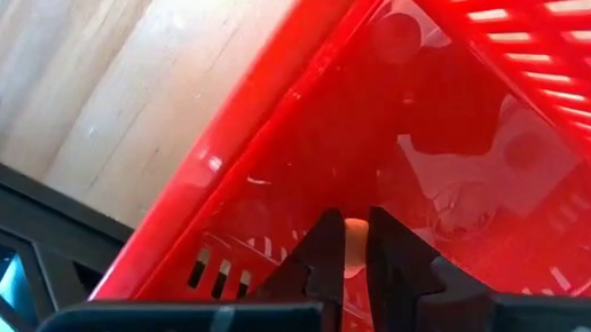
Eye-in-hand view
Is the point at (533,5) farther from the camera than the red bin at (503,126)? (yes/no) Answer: No
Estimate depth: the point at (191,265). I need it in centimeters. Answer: 9.7cm
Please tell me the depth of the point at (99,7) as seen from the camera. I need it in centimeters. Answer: 9.7cm
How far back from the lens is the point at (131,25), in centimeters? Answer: 9.9cm
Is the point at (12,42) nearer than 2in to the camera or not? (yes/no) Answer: No
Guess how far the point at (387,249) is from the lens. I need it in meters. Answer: 0.076m
